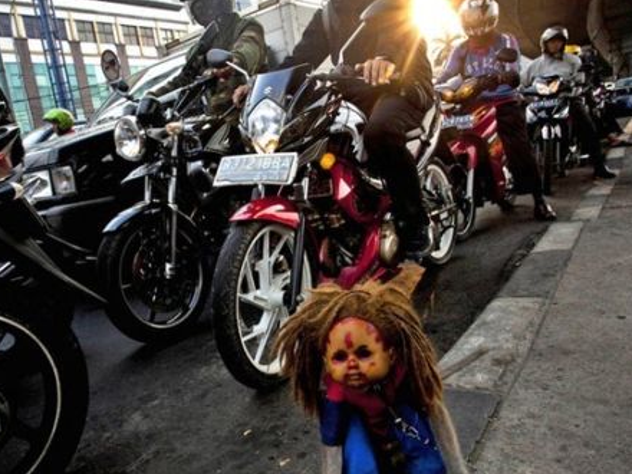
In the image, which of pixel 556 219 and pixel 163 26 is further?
pixel 163 26

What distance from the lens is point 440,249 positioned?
369 cm

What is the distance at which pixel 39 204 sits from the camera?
139 inches

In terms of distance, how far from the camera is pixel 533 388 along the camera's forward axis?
1821mm

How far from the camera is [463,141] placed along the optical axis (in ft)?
14.7

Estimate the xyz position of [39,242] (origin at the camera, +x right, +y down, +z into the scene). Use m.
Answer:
(-1.31, 0.02, 2.32)

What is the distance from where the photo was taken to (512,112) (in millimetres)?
4956

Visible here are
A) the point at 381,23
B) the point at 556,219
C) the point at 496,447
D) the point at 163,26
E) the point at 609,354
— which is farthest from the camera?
the point at 163,26

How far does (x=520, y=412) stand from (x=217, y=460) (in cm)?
101

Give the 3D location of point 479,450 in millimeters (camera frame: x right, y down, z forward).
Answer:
(456, 608, 1512)

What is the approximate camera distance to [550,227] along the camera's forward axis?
4.25 meters

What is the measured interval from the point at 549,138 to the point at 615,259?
333cm

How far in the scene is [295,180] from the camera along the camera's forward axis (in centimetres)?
231

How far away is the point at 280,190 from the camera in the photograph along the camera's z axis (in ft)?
7.48

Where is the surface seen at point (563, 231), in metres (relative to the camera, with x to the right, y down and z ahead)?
(1.77, -0.03, 4.00)

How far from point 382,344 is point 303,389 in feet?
0.83

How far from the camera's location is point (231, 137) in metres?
3.49

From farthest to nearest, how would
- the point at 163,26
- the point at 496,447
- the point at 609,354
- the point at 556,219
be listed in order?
the point at 163,26 → the point at 556,219 → the point at 609,354 → the point at 496,447

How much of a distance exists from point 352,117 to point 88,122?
3.46 meters

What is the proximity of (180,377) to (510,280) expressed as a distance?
1881 millimetres

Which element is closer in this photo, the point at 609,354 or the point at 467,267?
the point at 609,354

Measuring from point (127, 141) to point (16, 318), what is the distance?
1.62 meters

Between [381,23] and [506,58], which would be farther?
[506,58]
